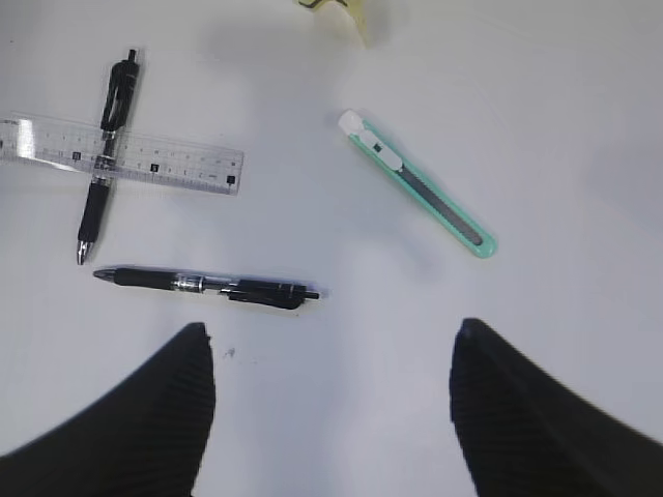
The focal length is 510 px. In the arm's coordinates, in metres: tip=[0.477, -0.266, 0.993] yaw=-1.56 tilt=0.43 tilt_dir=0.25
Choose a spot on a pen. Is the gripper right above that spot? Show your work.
Pen: pixel (284, 295)
Spot straight below the gripper: (356, 264)
Gap right in the picture ≈ -0.045 m
Gap up in the picture ≈ -0.019 m
Picture right, in the arm's axes = (cos(yaw), sin(yaw)) = (cos(-1.56), sin(-1.56)) = (0.011, -1.000)
Picture up, in the arm's axes = (-sin(yaw), cos(yaw)) = (1.000, 0.011)
Move = gap right × picture right + gap up × picture up = -0.045 × (0.011, -1.000) + (-0.019) × (1.000, 0.011) = (-0.019, 0.045) m
New position = tip + move = (0.477, -0.266) + (-0.019, 0.045) = (0.458, -0.221) m
Length of the move = √((-0.019)² + 0.045²) = 0.049 m
Lined up (within 0.02 m)? 0.049 ≥ 0.02, so no
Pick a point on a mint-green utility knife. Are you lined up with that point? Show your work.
Mint-green utility knife: pixel (357, 128)
Spot straight below the gripper: (356, 264)
Gap right in the picture ≈ 0.001 m
Gap up in the picture ≈ 0.086 m
Picture right, in the arm's axes = (cos(yaw), sin(yaw)) = (cos(-1.56), sin(-1.56)) = (0.011, -1.000)
Picture up, in the arm's axes = (-sin(yaw), cos(yaw)) = (1.000, 0.011)
Move = gap right × picture right + gap up × picture up = 0.001 × (0.011, -1.000) + 0.086 × (1.000, 0.011) = (0.086, 0.000) m
New position = tip + move = (0.477, -0.266) + (0.086, 0.000) = (0.563, -0.266) m
Length of the move = √(0.086² + 0.000²) = 0.086 m
Lined up (within 0.02 m)? 0.086 ≥ 0.02, so no
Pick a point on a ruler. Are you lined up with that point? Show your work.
Ruler: pixel (58, 144)
Spot straight below the gripper: (356, 264)
Gap right in the picture ≈ -0.202 m
Gap up in the picture ≈ 0.080 m
Picture right, in the arm's axes = (cos(yaw), sin(yaw)) = (cos(-1.56), sin(-1.56)) = (0.011, -1.000)
Picture up, in the arm's axes = (-sin(yaw), cos(yaw)) = (1.000, 0.011)
Move = gap right × picture right + gap up × picture up = -0.202 × (0.011, -1.000) + 0.080 × (1.000, 0.011) = (0.078, 0.203) m
New position = tip + move = (0.477, -0.266) + (0.078, 0.203) = (0.555, -0.063) m
Length of the move = √(0.078² + 0.203²) = 0.217 m
Lined up (within 0.02 m)? 0.217 ≥ 0.02, so no
